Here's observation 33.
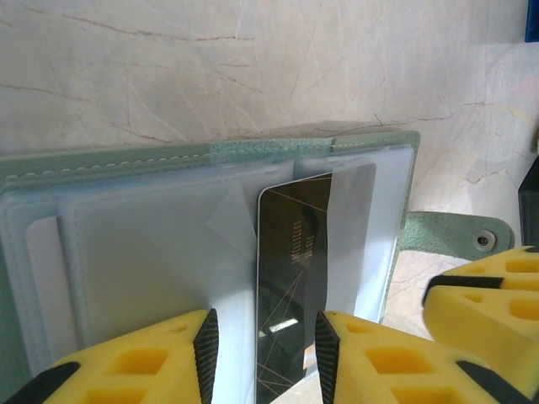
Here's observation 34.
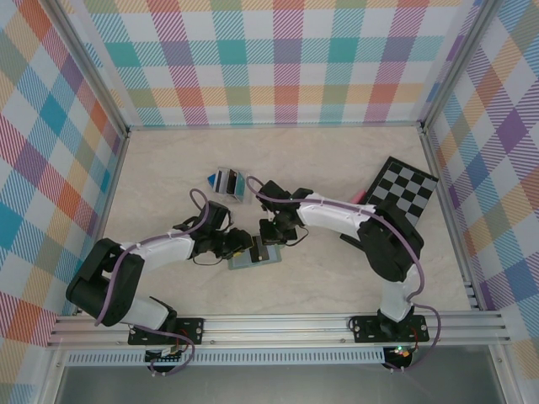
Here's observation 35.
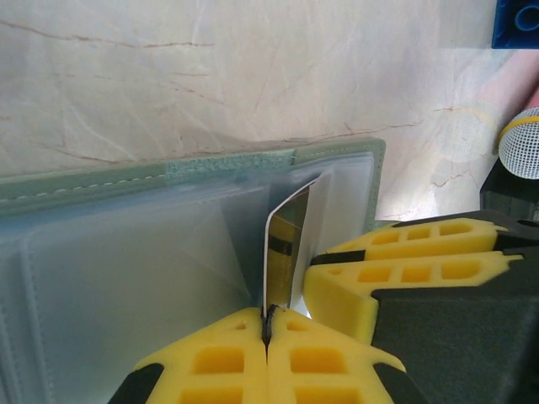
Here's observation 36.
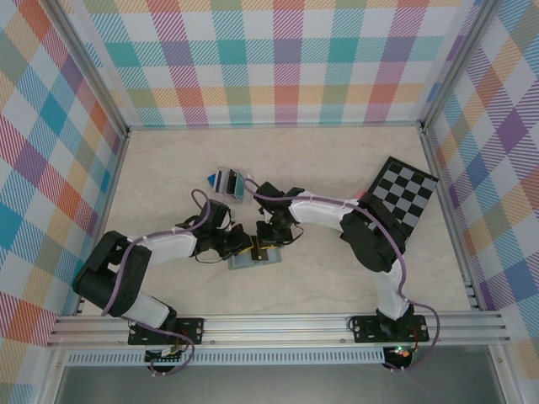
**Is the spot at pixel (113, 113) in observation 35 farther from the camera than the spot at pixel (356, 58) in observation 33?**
no

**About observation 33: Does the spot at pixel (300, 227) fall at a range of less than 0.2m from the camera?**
yes

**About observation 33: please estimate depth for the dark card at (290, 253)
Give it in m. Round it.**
0.12

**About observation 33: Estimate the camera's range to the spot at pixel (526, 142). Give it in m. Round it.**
0.25

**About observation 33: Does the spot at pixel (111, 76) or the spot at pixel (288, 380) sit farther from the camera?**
spot at pixel (288, 380)

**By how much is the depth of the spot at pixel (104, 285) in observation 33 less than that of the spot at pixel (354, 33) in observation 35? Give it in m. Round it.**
0.03

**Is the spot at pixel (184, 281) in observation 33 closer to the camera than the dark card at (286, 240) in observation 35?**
yes

